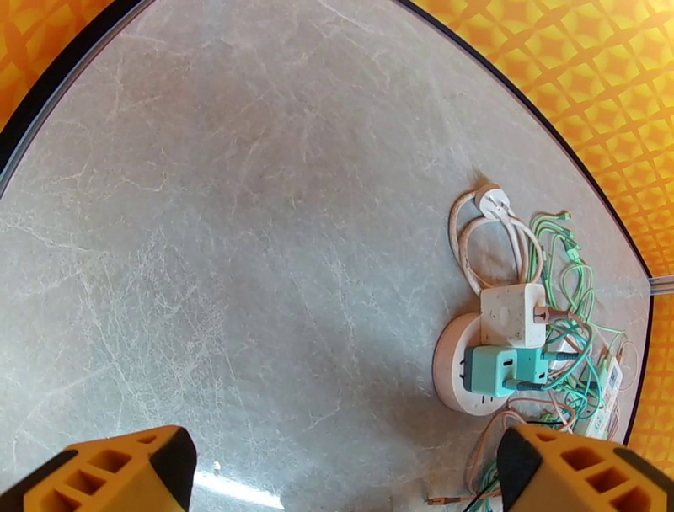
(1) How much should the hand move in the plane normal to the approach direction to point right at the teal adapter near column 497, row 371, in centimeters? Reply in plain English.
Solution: The sideways and vertical offset from the gripper's axis to the teal adapter near column 497, row 371 is 12.6 cm right and 10.7 cm down.
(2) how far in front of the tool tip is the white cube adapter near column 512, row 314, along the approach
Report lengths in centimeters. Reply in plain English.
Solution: Looks like 16.3 cm.
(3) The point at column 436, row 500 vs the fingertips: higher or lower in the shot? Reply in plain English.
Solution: The point at column 436, row 500 is lower in the shot.
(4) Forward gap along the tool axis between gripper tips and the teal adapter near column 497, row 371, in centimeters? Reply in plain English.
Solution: 13.2 cm or so.
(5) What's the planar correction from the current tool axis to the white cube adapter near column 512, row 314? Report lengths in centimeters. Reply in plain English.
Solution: It's 14.3 cm right and 7.2 cm down in the gripper's frame.
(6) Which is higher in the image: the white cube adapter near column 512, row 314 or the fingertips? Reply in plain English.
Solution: In the image, the white cube adapter near column 512, row 314 appears higher than the fingertips.
